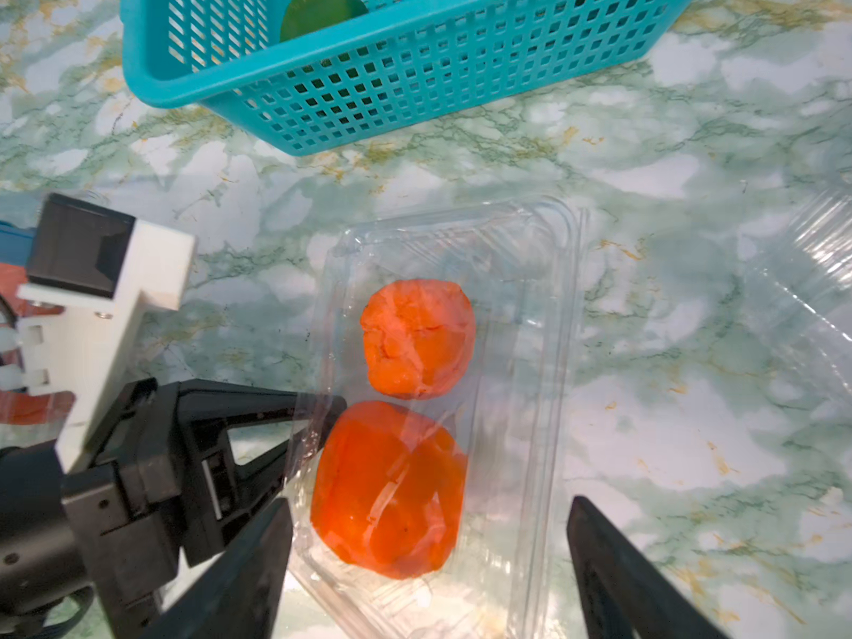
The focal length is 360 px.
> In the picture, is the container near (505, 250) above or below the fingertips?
above
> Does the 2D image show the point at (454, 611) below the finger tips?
yes
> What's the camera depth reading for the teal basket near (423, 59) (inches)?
8.1
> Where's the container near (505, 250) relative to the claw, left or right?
right
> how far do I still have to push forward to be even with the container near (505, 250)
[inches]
7.0
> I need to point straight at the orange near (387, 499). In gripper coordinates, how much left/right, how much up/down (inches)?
0.6 to the left, 1.9 down
